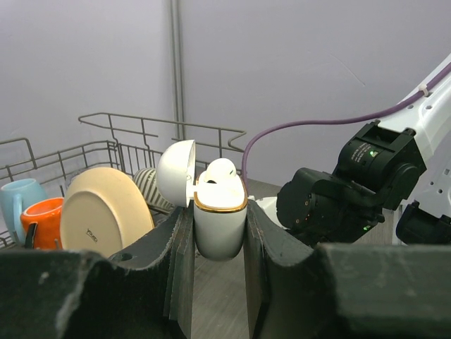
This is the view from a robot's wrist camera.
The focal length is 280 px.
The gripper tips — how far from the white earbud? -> 0.024 metres
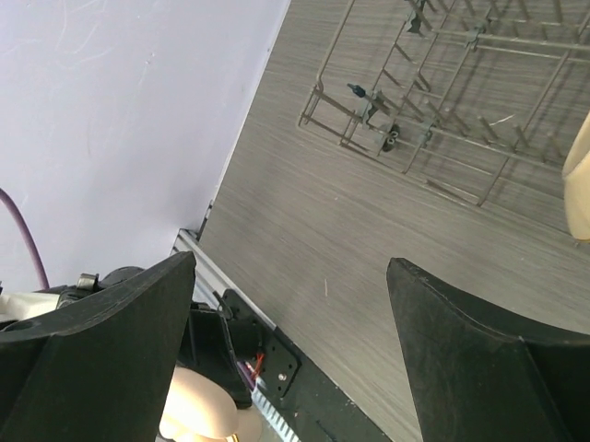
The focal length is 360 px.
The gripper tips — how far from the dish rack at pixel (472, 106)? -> 0.348 metres
